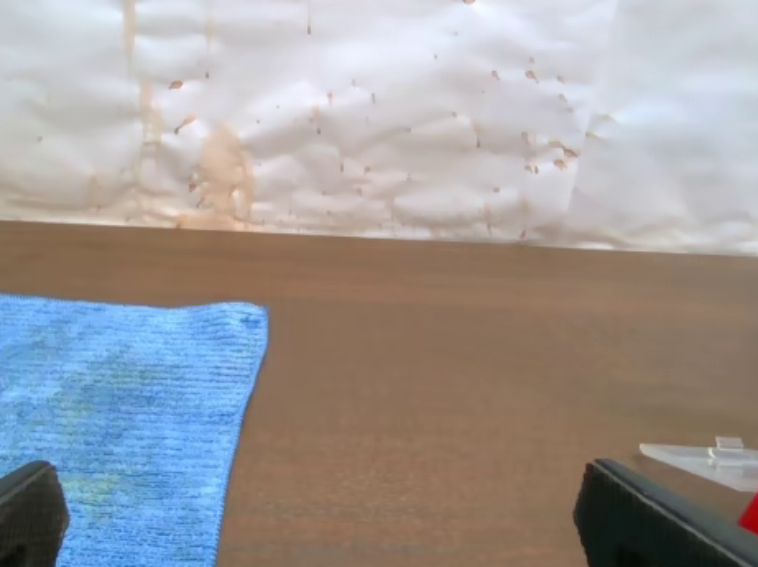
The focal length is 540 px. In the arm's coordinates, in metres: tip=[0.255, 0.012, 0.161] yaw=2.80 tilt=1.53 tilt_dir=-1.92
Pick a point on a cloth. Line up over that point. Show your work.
Cloth: pixel (25, 410)
Where the gripper would land: below the picture
Offset right in the picture ≈ -0.192 m
Offset up in the picture ≈ 0.193 m
Picture right, in the arm's axes = (cos(yaw), sin(yaw)) = (cos(2.80), sin(2.80)) = (-0.942, 0.335)
Picture up, in the arm's axes = (-sin(yaw), cos(yaw)) = (-0.335, -0.942)
Move = offset right × picture right + offset up × picture up = -0.192 × (-0.942, 0.335) + 0.193 × (-0.335, -0.942) = (0.116, -0.246) m
Goal = tip + move = (0.255, 0.012) + (0.116, -0.246) = (0.371, -0.234) m
Length of the move = √(0.116² + (-0.246)²) = 0.272 m
Lined up to begin with (within 0.02 m)? 0.272 ≥ 0.02, so no
